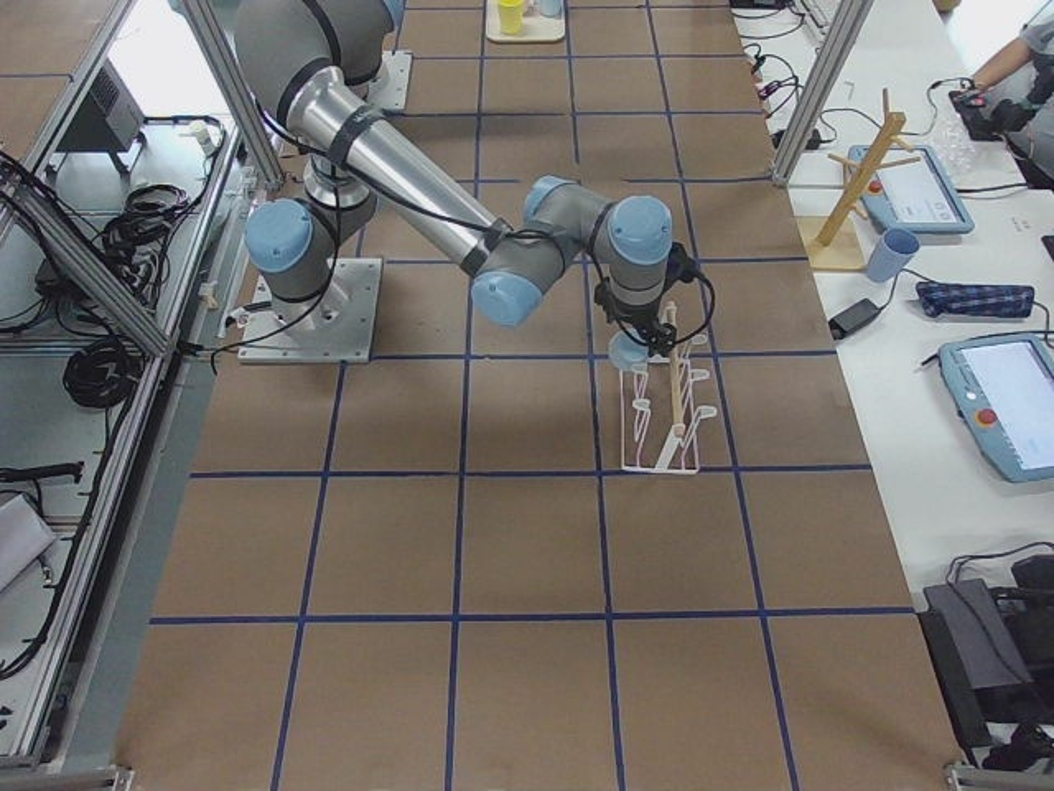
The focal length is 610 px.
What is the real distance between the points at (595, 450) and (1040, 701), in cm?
73.0
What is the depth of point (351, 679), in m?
0.905
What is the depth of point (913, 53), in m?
1.790
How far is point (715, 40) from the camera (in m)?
1.693
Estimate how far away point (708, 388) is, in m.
1.144
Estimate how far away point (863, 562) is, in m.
0.977
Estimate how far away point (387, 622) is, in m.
0.941
